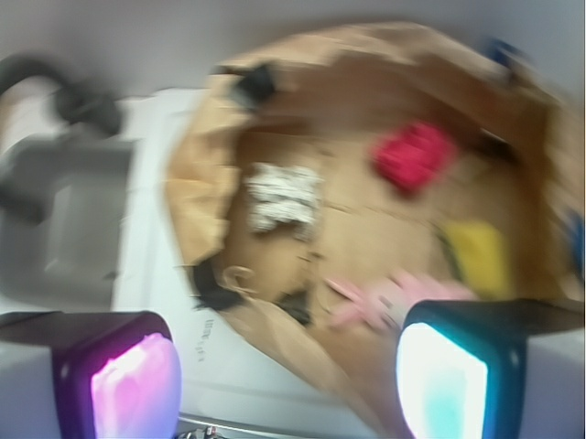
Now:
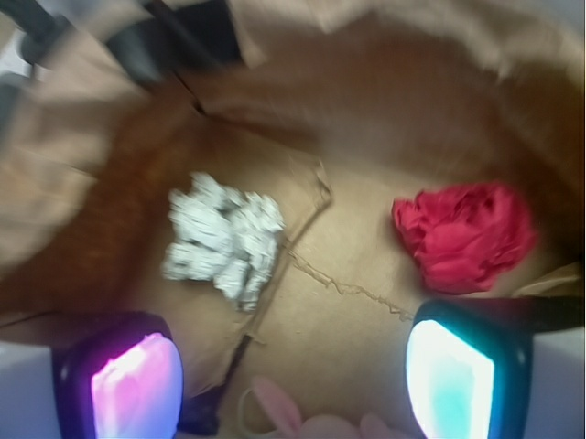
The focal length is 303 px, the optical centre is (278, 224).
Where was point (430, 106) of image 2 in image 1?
[374, 88]
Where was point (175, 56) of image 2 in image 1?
[261, 97]
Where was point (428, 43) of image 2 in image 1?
[368, 59]
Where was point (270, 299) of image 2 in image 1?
[318, 228]
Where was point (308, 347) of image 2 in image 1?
[347, 250]
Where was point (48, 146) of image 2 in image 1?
[211, 156]
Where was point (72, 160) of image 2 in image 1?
[222, 161]
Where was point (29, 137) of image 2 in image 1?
[202, 154]
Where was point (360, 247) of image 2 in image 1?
[357, 183]
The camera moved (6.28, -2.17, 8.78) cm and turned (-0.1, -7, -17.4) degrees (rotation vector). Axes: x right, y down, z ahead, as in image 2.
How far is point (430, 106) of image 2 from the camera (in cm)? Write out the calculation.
Match in image 1: (374, 88)
Lens distortion: small
Corrected for the turn = (374, 88) rotated by (0.1, 7, 17.4) degrees = (456, 122)
Shift in x = 456 - 430 = 26 px
Pixels from centre = 456 - 278 = 178 px
Depth = (focal length · move right - pixels from centre · move ahead) / shift = (303 · 6.28 - 178 · 8.78) / 26 = (1902.84 - 1562.84) / 26 = 340 / 26 = 13.1 cm
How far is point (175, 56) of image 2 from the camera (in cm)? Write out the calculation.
Match in image 1: (261, 97)
Lens distortion: small
Corrected for the turn = (261, 97) rotated by (0.1, 7, 17.4) degrees = (337, 102)
Shift in x = 337 - 175 = 162 px
Pixels from centre = 337 - 278 = 59 px
Depth = (focal length · move right - pixels from centre · move ahead) / shift = (303 · 6.28 - 59 · 8.78) / 162 = (1902.84 - 518.02) / 162 = 1384.82 / 162 = 8.5 cm
